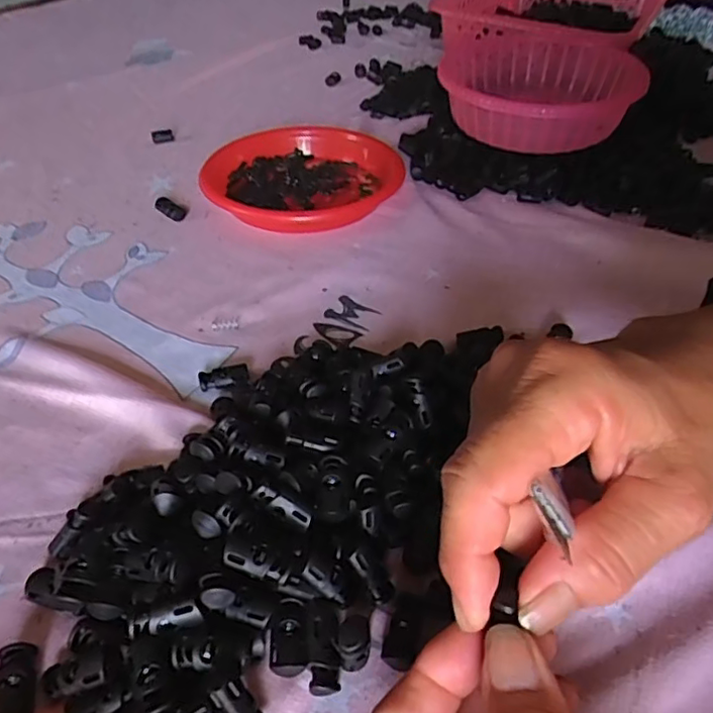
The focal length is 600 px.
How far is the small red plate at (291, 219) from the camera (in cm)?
50.5
